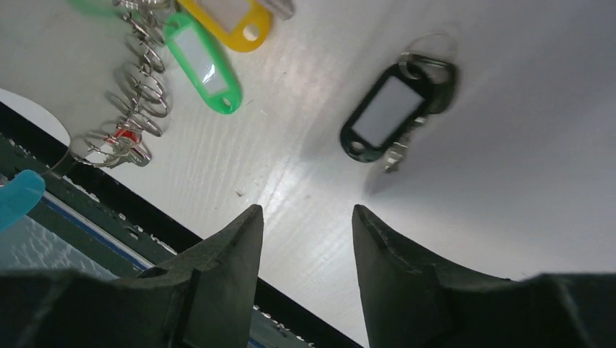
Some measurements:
**Question:** I'm checking: the black-tagged key further than 8.8 centimeters from the camera?
**Answer:** yep

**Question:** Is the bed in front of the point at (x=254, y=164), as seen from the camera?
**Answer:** No bed in view, so I can't say.

**Question:** Give the pixel coordinates of the tabletop.
**Answer:** (x=523, y=188)

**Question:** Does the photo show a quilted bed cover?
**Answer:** nope

